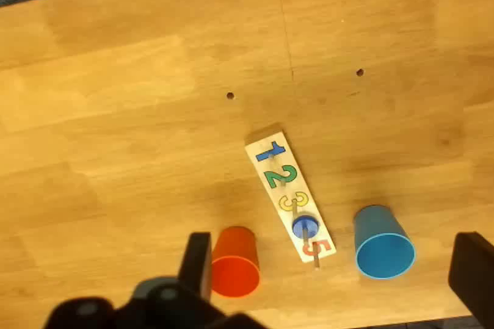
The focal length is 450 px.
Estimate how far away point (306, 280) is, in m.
0.712
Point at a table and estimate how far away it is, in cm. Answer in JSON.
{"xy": [474, 130], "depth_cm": 56.6}
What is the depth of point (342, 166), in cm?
60.1
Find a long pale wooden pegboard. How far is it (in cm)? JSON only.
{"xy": [287, 192], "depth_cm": 61.2}
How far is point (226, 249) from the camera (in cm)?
61.6
